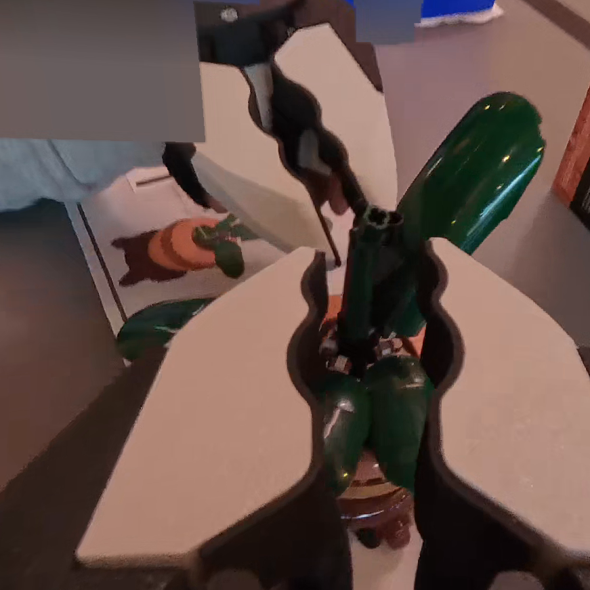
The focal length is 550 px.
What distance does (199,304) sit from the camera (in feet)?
0.728

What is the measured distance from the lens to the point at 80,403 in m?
0.281

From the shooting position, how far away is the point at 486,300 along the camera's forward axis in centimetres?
10.0

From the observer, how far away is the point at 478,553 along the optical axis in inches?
2.62

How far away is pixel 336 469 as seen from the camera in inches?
6.10

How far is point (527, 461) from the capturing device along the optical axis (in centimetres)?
7.0

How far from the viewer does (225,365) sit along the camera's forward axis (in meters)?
0.092

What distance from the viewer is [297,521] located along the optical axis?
71mm

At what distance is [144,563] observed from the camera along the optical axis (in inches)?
2.58
